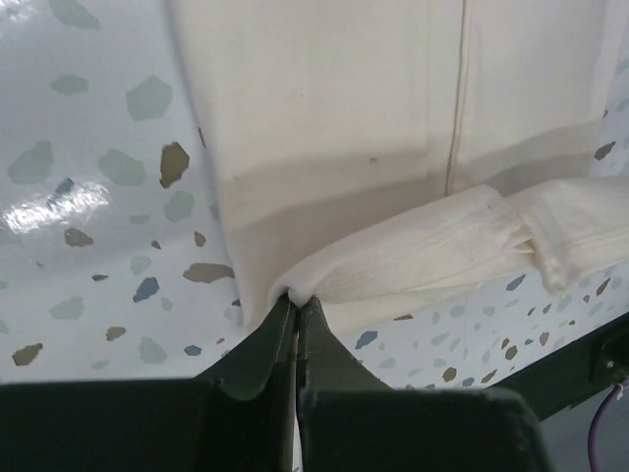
Q: Distance of the spot at (379, 280) from the lens in cm? Digits only.
A: 18.5
Q: If I'm looking through this camera, how far away is the spot at (467, 145) in cm? Digits only.
A: 22.4
Q: What is the depth value of the spot at (539, 404) in cm? Digits only.
A: 41.9
Q: So how far away from us is the spot at (570, 307) in this picture in cm? Digits only.
A: 35.9
Q: At what distance from the camera does the spot at (239, 220) appear in cm? Digits only.
A: 19.1
